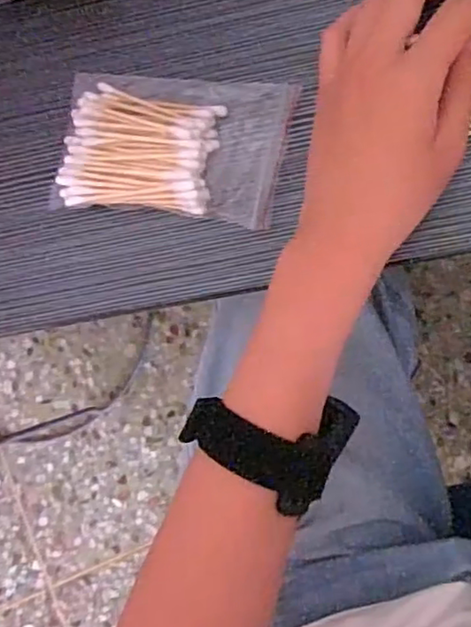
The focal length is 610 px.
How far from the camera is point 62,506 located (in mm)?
889

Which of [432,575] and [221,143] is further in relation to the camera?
[432,575]

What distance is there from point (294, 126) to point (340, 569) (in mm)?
262

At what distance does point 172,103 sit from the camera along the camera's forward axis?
0.315 metres

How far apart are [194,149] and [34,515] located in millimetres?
734

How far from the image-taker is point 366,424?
1.305 feet

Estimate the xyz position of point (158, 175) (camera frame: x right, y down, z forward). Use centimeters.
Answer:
(-3.8, -7.1, 30.8)

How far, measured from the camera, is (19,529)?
35.29 inches

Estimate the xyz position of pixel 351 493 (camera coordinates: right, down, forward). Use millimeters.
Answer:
(74, 110, 385)

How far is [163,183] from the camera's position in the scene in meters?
0.308

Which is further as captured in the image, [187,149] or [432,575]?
[432,575]

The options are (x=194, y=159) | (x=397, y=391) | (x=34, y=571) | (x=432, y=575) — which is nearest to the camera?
(x=194, y=159)

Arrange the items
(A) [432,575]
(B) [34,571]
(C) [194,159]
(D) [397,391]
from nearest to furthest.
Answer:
(C) [194,159] → (A) [432,575] → (D) [397,391] → (B) [34,571]

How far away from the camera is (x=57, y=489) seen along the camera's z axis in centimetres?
88.9

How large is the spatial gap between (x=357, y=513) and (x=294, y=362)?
16.0 cm

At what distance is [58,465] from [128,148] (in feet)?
2.192

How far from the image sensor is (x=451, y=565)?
36.6 cm

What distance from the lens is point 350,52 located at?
262 millimetres

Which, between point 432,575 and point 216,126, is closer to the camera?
point 216,126

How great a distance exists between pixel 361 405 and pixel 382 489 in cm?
5.4

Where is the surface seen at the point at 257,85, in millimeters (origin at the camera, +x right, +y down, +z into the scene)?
(12, -120, 309)

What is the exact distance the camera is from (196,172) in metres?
0.301

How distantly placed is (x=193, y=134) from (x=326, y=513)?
241mm
